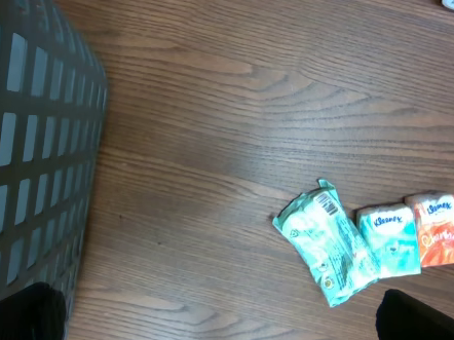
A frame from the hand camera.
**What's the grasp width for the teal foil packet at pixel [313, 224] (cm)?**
6 cm

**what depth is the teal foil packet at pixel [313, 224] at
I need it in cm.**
36 cm

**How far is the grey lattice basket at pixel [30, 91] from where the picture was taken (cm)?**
17 cm

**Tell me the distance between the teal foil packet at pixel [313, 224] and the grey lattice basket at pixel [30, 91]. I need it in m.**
0.29 m

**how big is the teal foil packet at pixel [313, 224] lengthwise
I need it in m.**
0.12 m

